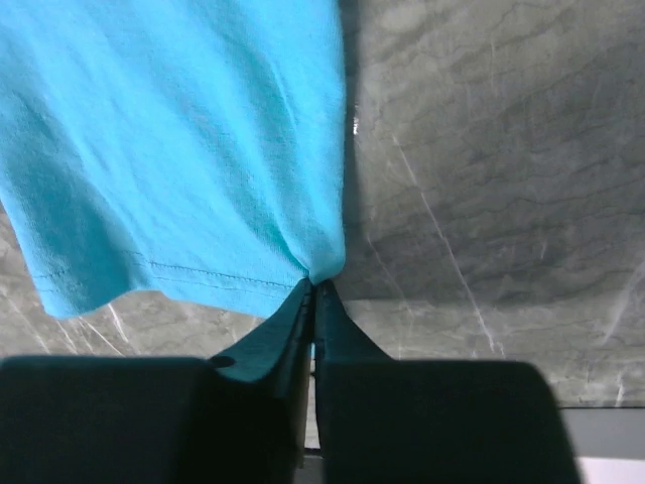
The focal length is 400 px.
Question: Depth estimate for point <425, 256>, please.
Answer: Around 12.9 centimetres.

Question: Give me the range from the camera to point <203, 77>.
Answer: About 11.2 centimetres from the camera.

Question: Could you check if point <38, 299> is closer to the camera than 10 centimetres? (Y/N)
Answer: N

